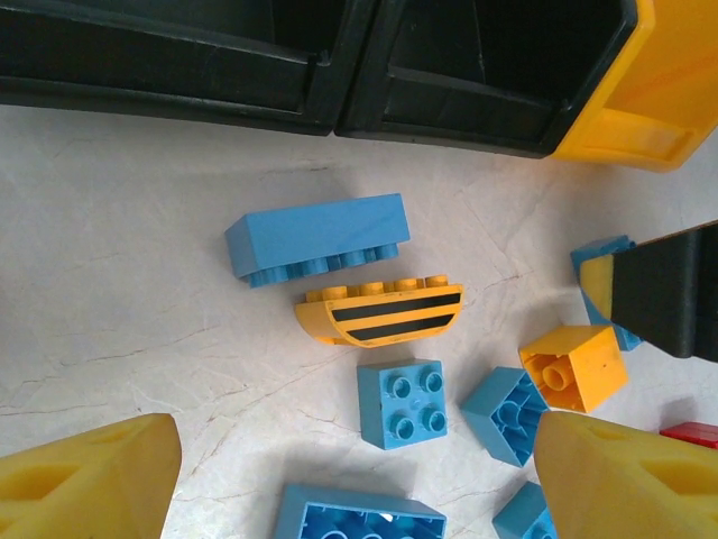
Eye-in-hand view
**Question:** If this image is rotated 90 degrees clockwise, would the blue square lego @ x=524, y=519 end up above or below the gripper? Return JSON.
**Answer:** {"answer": "below"}

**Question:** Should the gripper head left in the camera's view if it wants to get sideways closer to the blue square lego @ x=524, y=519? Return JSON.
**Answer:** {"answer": "no"}

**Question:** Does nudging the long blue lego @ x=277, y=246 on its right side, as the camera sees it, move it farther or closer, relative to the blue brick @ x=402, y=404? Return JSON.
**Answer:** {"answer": "farther"}

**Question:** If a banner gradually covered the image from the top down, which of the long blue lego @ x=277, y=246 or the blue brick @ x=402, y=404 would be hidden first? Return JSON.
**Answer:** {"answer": "the long blue lego"}

